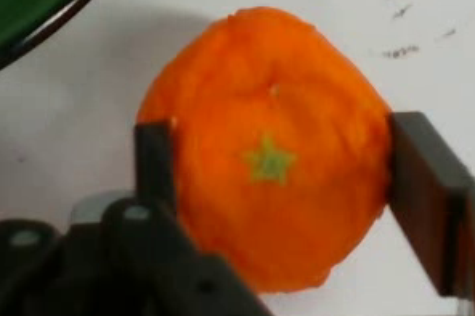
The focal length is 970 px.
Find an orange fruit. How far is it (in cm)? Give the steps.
Pixel: (280, 125)
Edges: (177, 56), (360, 239)
Size in the image = √((360 − 177)² + (239 − 56)²) = 259 px
Actual size ≈ 5.4 cm
Depth = focal length × actual size / size in the image = 970 × 5.4 / 259 = 20.2 cm
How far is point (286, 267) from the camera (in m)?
0.192
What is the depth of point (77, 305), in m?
0.144
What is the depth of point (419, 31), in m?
0.274
